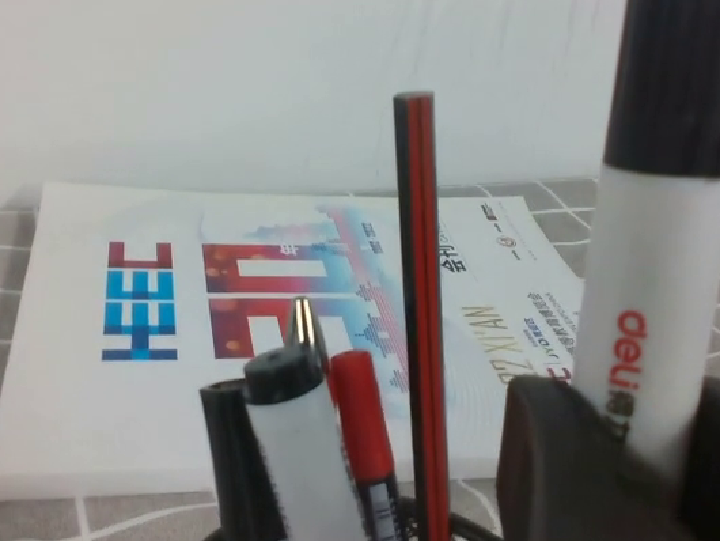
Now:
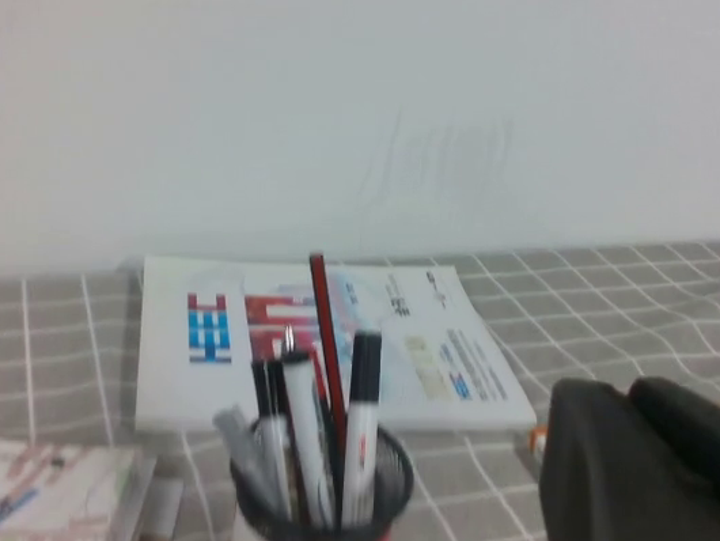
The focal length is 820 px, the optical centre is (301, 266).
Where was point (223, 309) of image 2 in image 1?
[167, 266]
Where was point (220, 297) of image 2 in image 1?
[163, 246]
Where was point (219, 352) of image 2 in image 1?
[156, 341]
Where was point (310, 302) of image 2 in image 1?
[307, 253]
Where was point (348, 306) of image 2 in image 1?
[368, 257]
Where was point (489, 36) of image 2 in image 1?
out of view
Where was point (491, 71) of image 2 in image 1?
out of view
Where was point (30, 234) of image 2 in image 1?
out of view
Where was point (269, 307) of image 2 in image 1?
[242, 263]
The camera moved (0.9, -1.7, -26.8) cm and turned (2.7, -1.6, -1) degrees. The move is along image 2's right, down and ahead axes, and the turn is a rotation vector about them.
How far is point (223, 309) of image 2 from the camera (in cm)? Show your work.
Same point in image 1: (167, 266)
Lens distortion: small
Corrected for the turn = (167, 266) rotated by (-2.7, 1.6, 1) degrees = (190, 302)
Disparity in x = 190 − 223 = -33 px
Pixels from centre = 190 − 301 = -111 px
Depth = (focal length × move right − pixels from centre × move ahead) ÷ disparity = (820 × 0.9 − (-111) × (-26.8)) ÷ (-33) = (738 − 2974.8) ÷ (-33) = -2236.8 ÷ (-33) = 67.8 cm
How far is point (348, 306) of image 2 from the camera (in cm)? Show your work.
Same point in image 1: (368, 257)
Lens distortion: small
Corrected for the turn = (368, 257) rotated by (-2.7, 1.6, 1) degrees = (391, 297)
Disparity in x = 391 − 348 = 43 px
Pixels from centre = 391 − 301 = 90 px
Depth = (focal length × move right − pixels from centre × move ahead) ÷ disparity = (820 × 0.9 − 90 × (-26.8)) ÷ 43 = (738 − (-2412)) ÷ 43 = 3150 ÷ 43 = 73.3 cm
